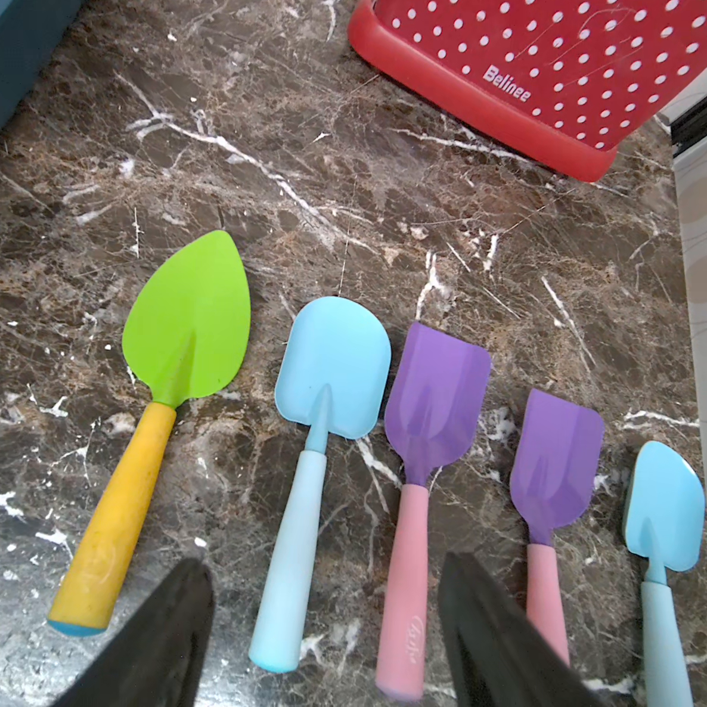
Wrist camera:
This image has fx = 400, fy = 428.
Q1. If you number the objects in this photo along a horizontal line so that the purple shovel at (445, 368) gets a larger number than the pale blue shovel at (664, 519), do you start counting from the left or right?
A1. right

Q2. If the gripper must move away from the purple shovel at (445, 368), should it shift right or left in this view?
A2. left

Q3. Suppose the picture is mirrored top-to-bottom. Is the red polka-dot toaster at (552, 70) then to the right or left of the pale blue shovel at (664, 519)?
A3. left

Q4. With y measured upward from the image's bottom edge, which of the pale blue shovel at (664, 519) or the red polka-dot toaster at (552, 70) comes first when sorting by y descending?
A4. the red polka-dot toaster

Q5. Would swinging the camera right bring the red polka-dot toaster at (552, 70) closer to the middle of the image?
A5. yes

